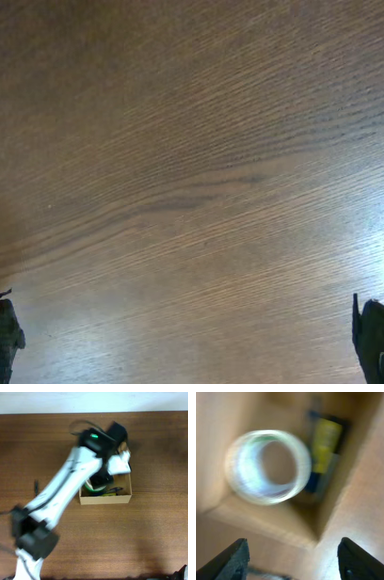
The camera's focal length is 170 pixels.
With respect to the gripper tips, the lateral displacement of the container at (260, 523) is 4.0cm left.
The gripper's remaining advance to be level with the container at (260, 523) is 8.9cm.
